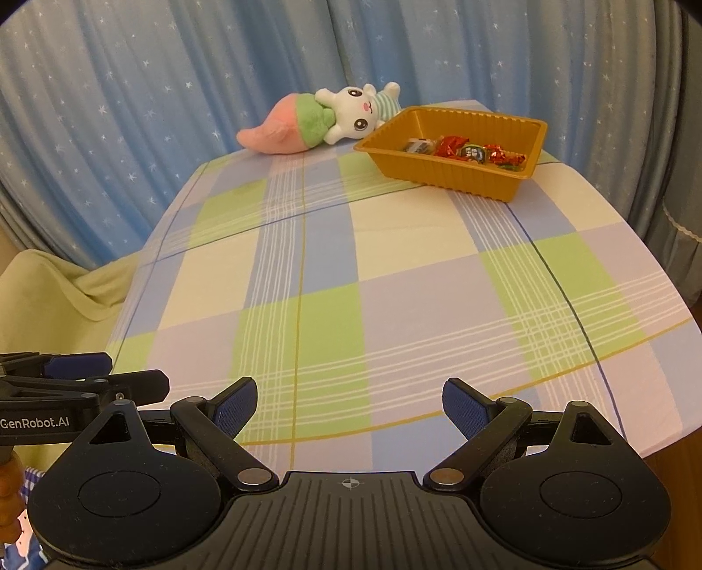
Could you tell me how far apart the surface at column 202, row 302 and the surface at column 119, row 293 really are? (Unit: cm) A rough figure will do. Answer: 93 centimetres
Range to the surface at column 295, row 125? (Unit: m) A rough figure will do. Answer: 0.59 metres
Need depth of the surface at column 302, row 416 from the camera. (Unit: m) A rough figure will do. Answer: 0.29 metres
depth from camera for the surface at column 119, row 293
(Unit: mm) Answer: 1058 millimetres
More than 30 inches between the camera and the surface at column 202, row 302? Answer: no
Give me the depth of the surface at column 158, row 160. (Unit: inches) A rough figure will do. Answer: 34 inches
